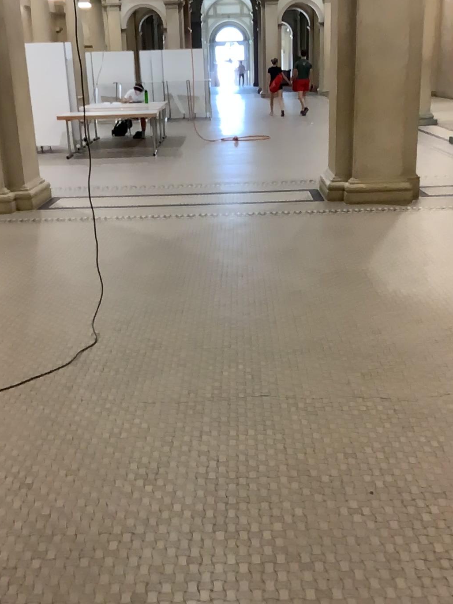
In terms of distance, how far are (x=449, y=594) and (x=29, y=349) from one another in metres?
2.61

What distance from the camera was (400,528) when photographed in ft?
7.81

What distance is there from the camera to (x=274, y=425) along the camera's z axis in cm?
307

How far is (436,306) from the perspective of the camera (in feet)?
14.2

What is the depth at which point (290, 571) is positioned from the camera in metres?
2.20

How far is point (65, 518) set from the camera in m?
2.49

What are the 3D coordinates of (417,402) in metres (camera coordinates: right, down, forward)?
(0.86, 0.45, 3.21)

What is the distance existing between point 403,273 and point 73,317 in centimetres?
225

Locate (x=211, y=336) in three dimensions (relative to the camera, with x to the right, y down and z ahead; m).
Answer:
(-0.08, 0.20, 4.04)

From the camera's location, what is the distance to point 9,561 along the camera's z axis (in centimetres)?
229

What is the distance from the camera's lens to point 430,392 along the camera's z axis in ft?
10.8

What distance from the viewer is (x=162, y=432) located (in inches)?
120

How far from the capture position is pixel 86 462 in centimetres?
283

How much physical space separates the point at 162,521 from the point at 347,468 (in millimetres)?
744

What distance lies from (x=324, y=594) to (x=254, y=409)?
3.87 feet

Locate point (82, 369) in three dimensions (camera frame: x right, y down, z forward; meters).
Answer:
(-0.74, 0.35, 3.67)
